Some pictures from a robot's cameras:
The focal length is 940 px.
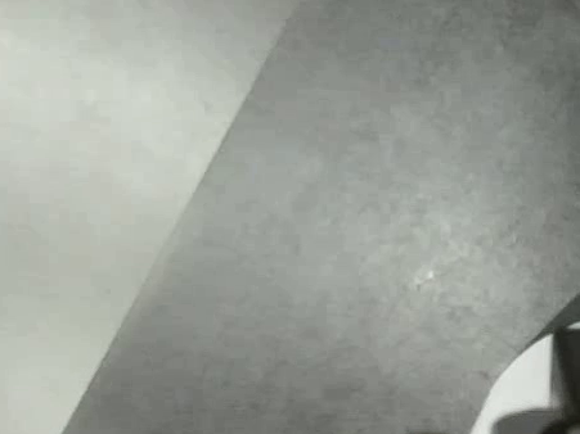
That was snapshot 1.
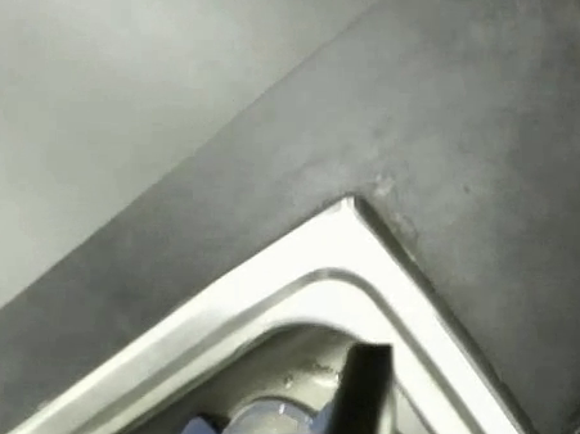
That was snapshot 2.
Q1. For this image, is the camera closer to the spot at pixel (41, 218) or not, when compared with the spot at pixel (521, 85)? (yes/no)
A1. no

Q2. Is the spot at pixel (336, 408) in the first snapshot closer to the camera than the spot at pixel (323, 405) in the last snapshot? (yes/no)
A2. yes

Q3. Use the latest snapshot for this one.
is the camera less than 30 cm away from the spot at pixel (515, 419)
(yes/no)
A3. no

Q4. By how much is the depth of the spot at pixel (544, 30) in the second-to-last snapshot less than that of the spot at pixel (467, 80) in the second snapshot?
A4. 20.4 cm

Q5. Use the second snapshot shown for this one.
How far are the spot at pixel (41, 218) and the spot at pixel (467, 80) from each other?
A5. 130.7 cm

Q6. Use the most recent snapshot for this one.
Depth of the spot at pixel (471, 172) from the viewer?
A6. 43.1 cm

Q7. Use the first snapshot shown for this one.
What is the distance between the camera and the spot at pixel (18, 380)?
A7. 151.9 cm

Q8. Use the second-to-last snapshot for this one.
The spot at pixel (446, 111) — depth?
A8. 23.4 cm

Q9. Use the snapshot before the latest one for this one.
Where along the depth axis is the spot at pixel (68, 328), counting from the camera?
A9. 145.8 cm

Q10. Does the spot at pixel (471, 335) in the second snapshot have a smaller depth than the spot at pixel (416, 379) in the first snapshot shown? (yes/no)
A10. no

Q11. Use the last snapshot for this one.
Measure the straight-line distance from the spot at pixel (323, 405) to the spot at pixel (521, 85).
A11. 28.5 cm

